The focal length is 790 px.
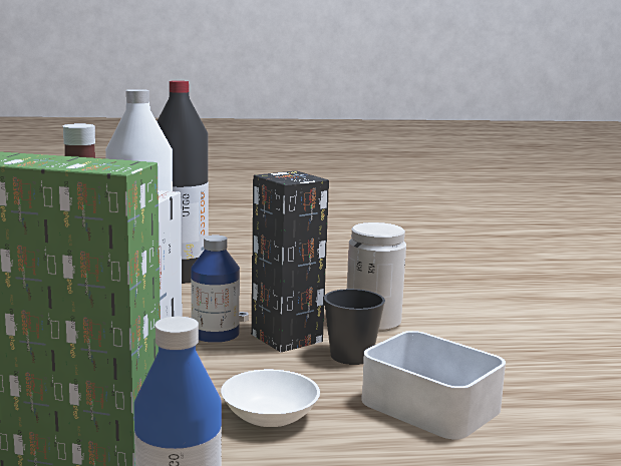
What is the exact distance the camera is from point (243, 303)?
3.836 feet

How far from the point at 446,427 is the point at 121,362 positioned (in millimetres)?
359

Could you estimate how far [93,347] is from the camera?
607mm

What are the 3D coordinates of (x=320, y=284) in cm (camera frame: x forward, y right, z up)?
(101.2, 1.3, -6.5)

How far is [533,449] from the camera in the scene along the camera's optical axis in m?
0.794

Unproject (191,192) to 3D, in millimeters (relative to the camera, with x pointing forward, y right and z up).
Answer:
(1214, -183, 62)

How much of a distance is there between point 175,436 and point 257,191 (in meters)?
0.492

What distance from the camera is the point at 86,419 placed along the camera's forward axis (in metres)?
0.625

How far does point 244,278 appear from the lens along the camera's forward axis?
1283 mm

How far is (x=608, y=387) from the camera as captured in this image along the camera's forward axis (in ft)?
3.079

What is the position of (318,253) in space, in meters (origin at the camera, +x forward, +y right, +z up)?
(0.999, 0.010, -0.025)

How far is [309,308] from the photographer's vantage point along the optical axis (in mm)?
1011

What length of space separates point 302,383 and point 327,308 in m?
0.128

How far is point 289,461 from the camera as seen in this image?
2.474 feet

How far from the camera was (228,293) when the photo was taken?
1013mm

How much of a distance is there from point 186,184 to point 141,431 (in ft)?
2.276
